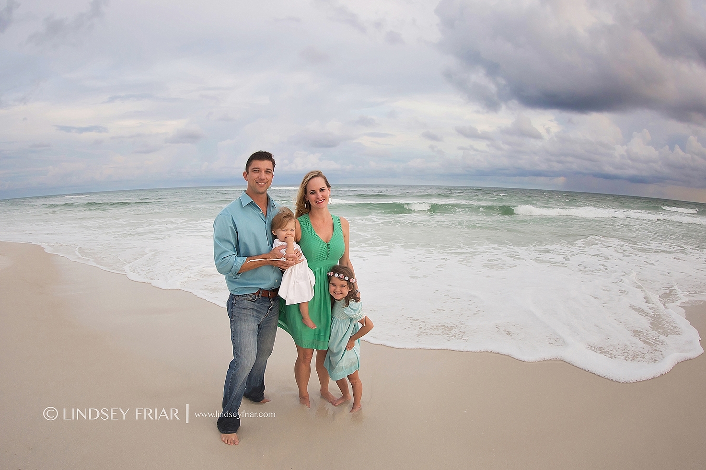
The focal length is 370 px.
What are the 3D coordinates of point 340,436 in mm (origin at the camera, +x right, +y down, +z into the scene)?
(-100, 1599, 2890)

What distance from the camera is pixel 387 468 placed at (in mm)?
2583

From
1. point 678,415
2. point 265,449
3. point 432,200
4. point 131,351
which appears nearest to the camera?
point 265,449

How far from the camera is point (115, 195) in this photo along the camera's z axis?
51.9 metres

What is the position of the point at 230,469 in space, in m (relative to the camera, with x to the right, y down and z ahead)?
(-0.86, 1.64, 2.53)

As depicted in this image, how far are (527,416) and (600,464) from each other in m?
0.59

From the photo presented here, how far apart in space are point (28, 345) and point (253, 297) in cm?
321

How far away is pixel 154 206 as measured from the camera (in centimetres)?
2770

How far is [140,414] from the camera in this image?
306cm

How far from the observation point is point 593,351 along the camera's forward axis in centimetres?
437

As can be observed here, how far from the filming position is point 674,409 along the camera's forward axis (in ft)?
10.9

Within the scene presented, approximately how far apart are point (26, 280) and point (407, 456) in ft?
24.0

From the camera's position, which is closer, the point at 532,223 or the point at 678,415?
the point at 678,415

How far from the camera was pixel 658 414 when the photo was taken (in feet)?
10.7

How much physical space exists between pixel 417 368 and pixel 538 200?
3861 centimetres

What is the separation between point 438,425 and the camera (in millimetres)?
3029

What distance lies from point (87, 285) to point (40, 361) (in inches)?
121

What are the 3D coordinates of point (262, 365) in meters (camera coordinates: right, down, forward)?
(-0.79, 1.14, 3.19)

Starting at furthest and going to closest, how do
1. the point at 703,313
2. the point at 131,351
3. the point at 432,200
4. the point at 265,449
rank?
the point at 432,200
the point at 703,313
the point at 131,351
the point at 265,449

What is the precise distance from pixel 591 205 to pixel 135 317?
3971 cm

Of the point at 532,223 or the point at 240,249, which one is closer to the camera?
the point at 240,249

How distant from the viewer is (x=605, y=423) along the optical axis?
3115 mm
